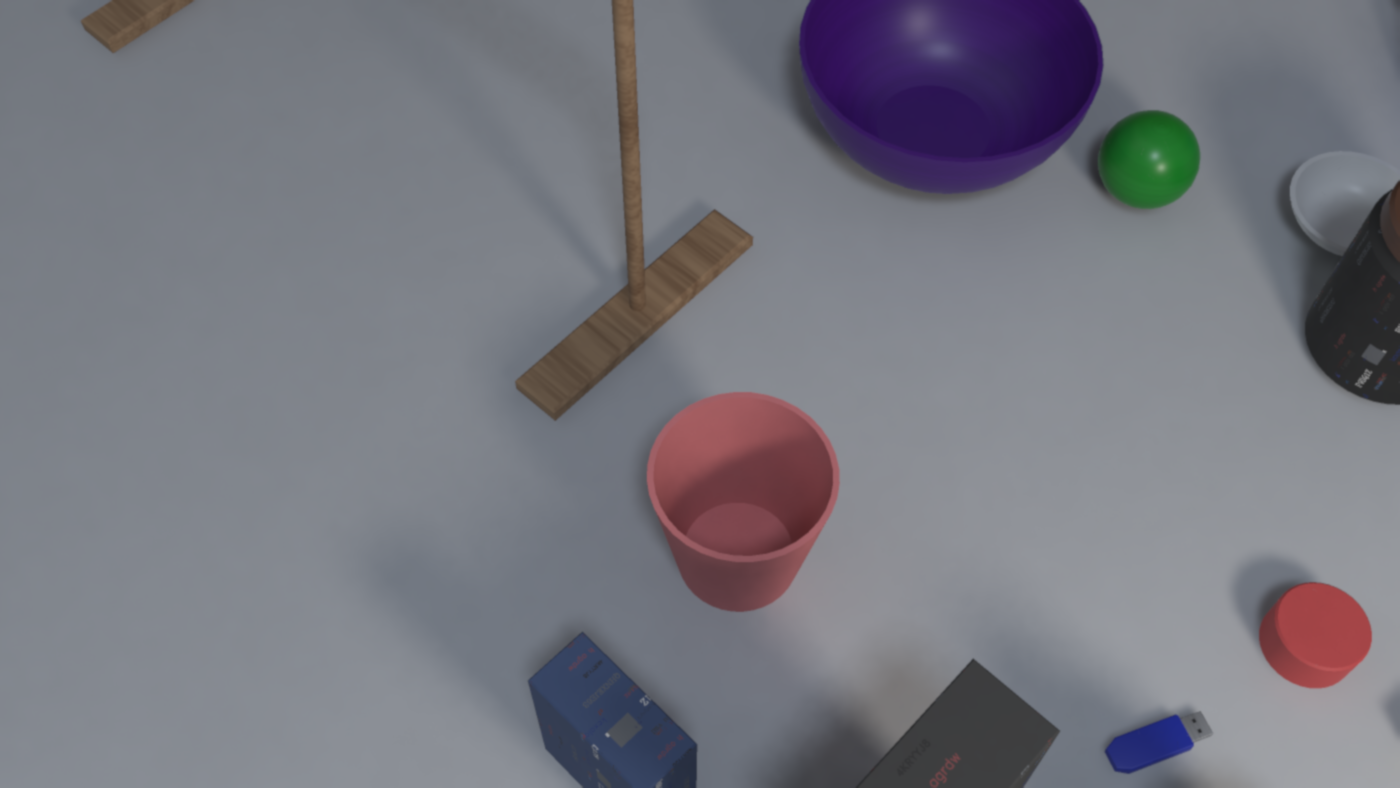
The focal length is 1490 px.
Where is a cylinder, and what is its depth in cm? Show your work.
Pixel: (1315, 635)
Edge pixels: (1277, 672), (1352, 597)
Apparent size = sqrt((1352 - 1277)^2 + (672 - 597)^2) = 106 px
Actual size: about 5.1 cm
Distance = focal length * actual size / apparent size = 1490 * 5.1 / 106 = 71.7 cm
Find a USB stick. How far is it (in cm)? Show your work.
Pixel: (1156, 742)
Edge pixels: (1109, 760), (1206, 723)
Apparent size = sqrt((1206 - 1109)^2 + (760 - 723)^2) = 104 px
Actual size: about 5.2 cm
Distance = focal length * actual size / apparent size = 1490 * 5.2 / 104 = 74.5 cm
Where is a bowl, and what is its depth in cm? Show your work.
Pixel: (1338, 195)
Edge pixels: (1305, 232), (1363, 154)
Apparent size = sqrt((1363 - 1305)^2 + (232 - 154)^2) = 97 px
Actual size: about 6.0 cm
Distance = focal length * actual size / apparent size = 1490 * 6.0 / 97 = 92.2 cm
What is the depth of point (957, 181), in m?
0.82
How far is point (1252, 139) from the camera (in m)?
0.91
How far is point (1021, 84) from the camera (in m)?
0.90
